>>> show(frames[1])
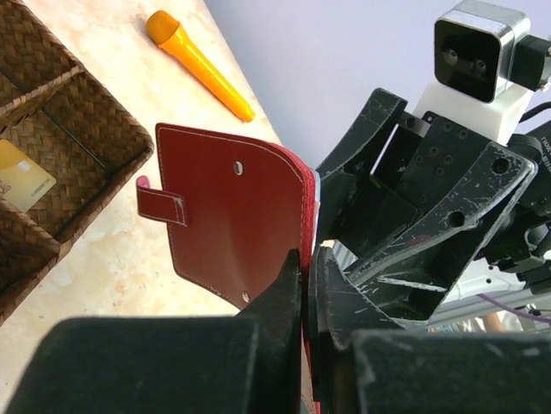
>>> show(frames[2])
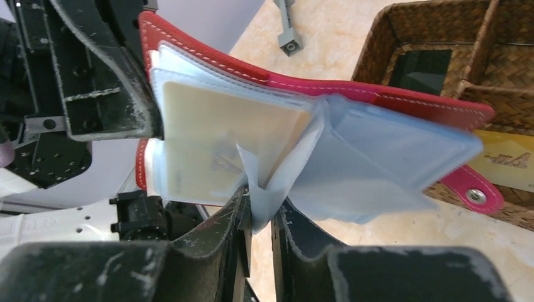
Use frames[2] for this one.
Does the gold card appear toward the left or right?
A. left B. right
B
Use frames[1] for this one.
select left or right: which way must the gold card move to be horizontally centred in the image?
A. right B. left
A
